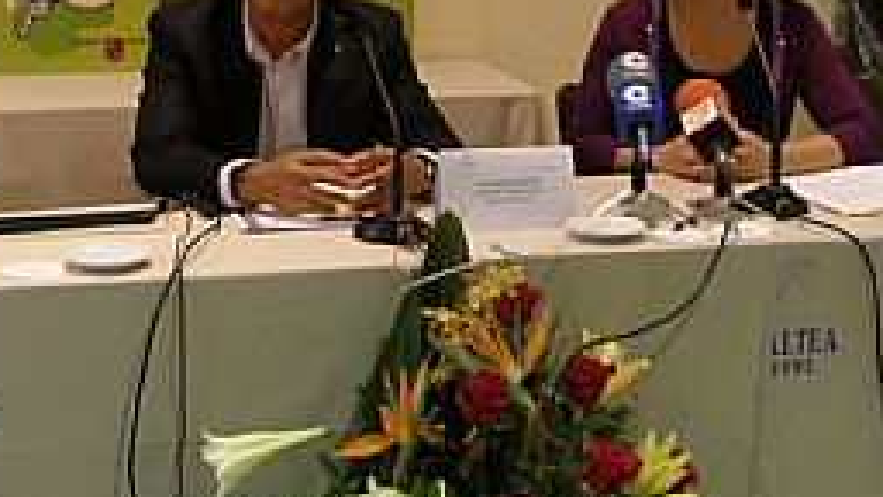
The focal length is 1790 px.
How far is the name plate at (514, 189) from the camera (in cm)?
238.3
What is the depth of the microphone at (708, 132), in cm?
268.8
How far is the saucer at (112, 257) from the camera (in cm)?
217.2
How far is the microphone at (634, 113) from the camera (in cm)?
264.1
